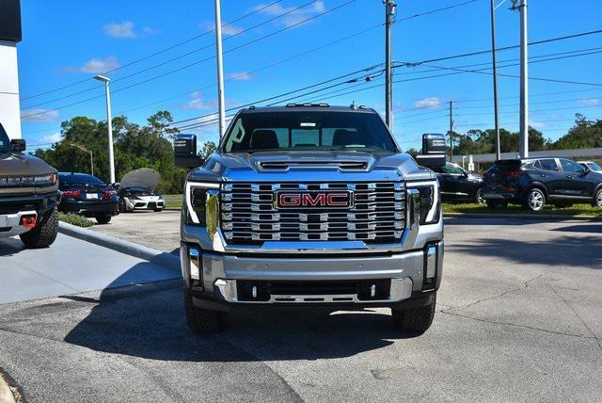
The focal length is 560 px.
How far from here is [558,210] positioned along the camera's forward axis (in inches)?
661

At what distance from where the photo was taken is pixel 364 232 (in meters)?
4.02

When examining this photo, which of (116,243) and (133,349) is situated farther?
(116,243)

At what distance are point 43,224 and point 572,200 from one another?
1481 centimetres

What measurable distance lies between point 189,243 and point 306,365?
4.04ft

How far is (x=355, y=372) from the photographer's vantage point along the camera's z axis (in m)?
3.92

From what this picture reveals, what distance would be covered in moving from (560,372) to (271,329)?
2298mm

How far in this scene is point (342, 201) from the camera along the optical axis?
4.00m

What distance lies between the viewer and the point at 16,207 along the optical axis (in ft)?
24.9

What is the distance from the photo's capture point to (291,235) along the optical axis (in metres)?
3.99

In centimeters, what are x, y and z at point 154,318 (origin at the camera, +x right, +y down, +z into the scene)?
(-137, 109, 524)

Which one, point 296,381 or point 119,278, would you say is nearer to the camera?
point 296,381

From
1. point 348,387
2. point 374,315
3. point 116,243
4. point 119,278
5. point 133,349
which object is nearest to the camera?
point 348,387

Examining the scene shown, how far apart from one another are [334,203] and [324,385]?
4.04 ft

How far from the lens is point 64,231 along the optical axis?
10.8m

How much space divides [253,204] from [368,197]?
2.71ft

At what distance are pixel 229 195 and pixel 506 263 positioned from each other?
559 centimetres

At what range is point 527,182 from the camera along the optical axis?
16.9 meters

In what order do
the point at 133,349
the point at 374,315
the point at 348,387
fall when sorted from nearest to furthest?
the point at 348,387, the point at 133,349, the point at 374,315

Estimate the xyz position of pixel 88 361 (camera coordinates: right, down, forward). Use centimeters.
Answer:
(-157, 118, 415)

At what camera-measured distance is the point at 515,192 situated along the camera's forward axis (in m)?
17.0

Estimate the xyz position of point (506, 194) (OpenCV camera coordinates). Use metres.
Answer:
(6.28, -0.22, 17.16)

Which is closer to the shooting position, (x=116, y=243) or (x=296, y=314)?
(x=296, y=314)
